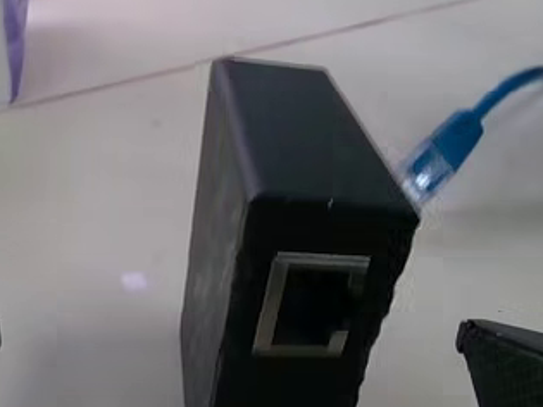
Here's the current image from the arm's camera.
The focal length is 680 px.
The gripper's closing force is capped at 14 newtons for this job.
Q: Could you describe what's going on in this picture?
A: A black box-shaped device with a square port on its near end sits on a pale, glossy surface. The clear plug of a blue network cable is beside it on the right. A dark object pokes in at the lower right, and something purple shows at the upper left.
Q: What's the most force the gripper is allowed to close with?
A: The gripper may close with at most 14 newtons.
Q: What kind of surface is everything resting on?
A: A pale, smooth, slightly shiny surface
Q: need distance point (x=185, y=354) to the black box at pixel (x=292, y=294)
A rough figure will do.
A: Around 5 cm.
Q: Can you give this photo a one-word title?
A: Connection
